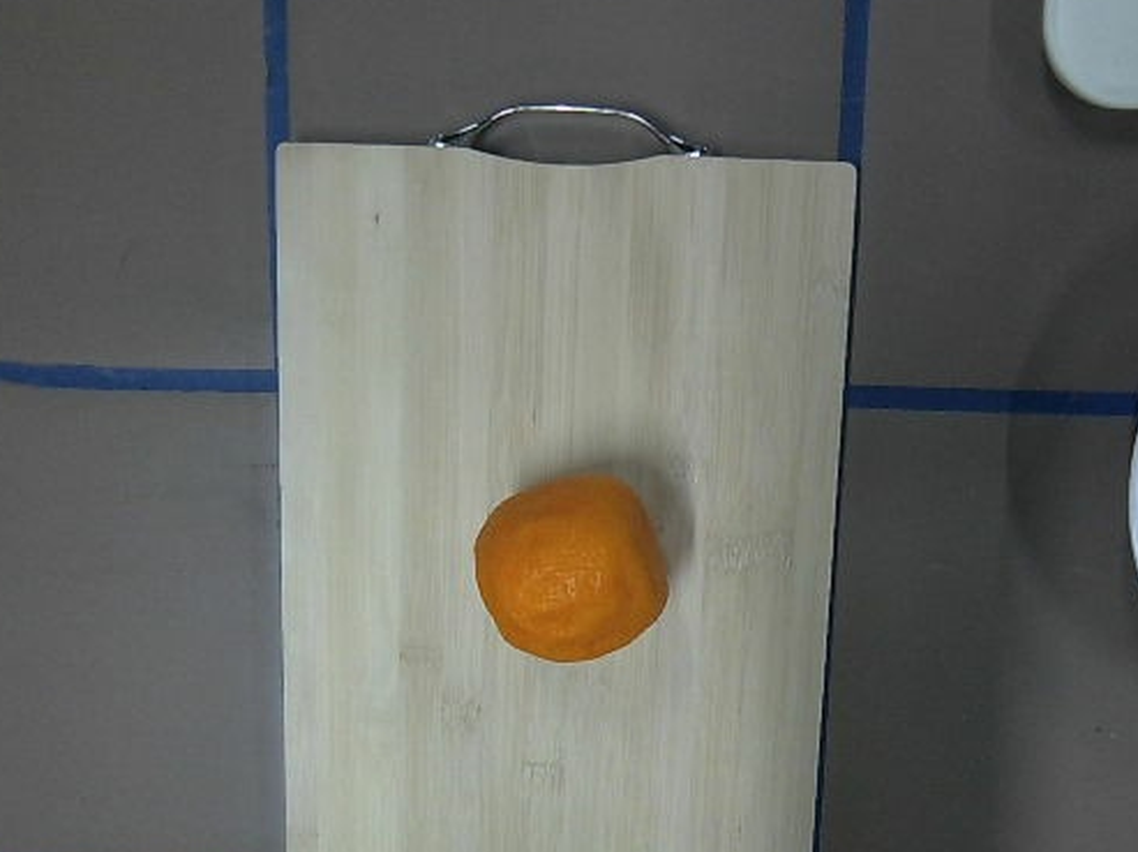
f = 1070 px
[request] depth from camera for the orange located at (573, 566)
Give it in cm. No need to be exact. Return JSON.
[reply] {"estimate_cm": 40}
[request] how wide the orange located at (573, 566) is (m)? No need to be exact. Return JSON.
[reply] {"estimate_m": 0.08}
